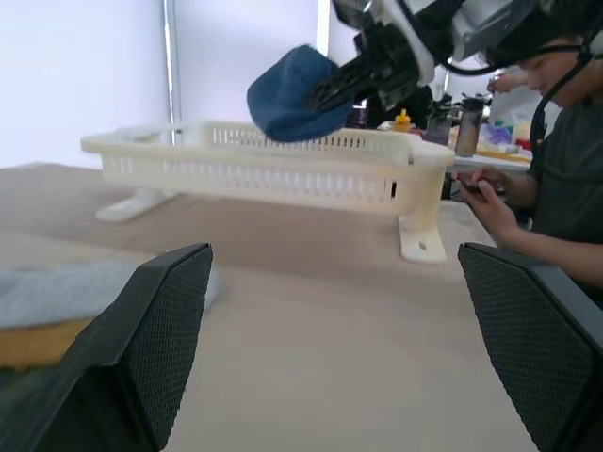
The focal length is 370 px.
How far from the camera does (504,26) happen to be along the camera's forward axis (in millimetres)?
264

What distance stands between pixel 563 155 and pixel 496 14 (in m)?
0.64

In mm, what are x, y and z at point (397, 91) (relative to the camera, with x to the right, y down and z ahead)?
(80, -117, 320)

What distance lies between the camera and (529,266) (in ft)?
0.25

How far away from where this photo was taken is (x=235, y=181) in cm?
33.9

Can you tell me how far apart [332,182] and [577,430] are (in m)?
0.27

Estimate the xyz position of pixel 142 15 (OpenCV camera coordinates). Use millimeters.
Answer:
(-488, -641, 1106)

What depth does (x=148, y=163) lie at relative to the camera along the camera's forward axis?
1.143 feet

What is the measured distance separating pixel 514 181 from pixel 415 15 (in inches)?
27.66

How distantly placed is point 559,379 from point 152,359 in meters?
0.07

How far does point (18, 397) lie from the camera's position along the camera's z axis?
191 millimetres

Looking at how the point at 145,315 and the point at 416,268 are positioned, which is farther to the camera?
the point at 416,268

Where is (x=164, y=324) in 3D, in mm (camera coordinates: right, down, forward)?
(-27, 19, 70)

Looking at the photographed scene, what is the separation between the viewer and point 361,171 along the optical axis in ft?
1.01

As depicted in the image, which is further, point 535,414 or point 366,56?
point 366,56

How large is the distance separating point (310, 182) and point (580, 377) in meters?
0.27

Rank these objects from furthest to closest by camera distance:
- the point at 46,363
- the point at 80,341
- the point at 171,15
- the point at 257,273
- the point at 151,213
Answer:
the point at 171,15 → the point at 151,213 → the point at 257,273 → the point at 46,363 → the point at 80,341

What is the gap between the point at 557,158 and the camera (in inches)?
30.70

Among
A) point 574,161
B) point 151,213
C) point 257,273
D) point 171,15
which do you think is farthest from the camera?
point 171,15

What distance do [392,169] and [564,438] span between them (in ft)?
0.84

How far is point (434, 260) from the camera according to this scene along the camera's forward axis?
14.89 inches

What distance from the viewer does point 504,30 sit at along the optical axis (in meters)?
0.27

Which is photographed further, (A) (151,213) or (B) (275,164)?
(A) (151,213)
